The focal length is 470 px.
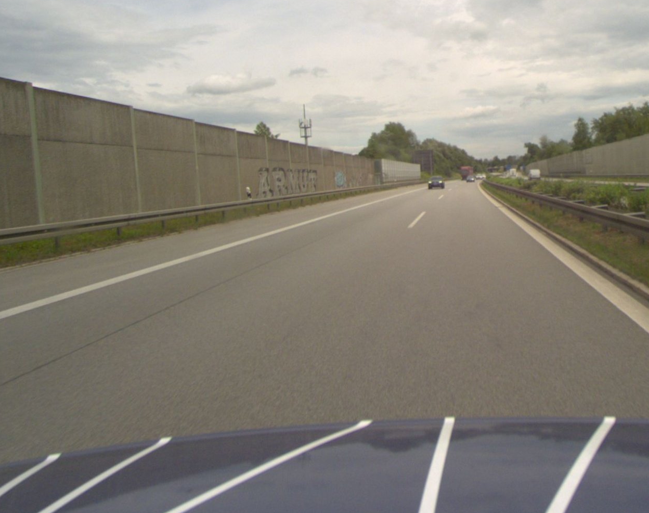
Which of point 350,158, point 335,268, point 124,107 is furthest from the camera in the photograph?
point 350,158

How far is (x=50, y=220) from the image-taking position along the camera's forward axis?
15015mm

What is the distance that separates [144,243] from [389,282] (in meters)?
9.62

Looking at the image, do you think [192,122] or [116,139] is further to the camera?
[192,122]

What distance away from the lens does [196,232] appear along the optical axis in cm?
1770

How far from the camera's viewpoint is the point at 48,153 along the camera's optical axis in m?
14.9

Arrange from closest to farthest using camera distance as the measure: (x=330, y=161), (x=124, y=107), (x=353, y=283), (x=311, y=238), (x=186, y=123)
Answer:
1. (x=353, y=283)
2. (x=311, y=238)
3. (x=124, y=107)
4. (x=186, y=123)
5. (x=330, y=161)

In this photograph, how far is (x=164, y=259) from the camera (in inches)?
462

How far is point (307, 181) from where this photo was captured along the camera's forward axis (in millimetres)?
36483

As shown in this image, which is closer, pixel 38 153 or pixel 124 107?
pixel 38 153

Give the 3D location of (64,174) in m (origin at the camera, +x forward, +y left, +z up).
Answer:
(15.42, 6.89, 2.44)

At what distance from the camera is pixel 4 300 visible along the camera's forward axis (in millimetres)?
8697

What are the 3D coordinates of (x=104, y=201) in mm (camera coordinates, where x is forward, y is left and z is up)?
(16931, 6445, 1871)

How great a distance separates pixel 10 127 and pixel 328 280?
1017cm

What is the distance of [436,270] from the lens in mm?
8167

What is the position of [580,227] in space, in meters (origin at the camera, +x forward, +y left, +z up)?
(10.63, -6.34, 0.60)

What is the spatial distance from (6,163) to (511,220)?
13.9 m

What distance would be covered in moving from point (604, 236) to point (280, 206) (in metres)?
19.4

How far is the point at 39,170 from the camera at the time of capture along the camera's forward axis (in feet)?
48.1

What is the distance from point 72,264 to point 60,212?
3954mm

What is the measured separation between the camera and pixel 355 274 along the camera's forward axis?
8389 millimetres

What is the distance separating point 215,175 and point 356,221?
323 inches

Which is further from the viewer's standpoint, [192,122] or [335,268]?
[192,122]
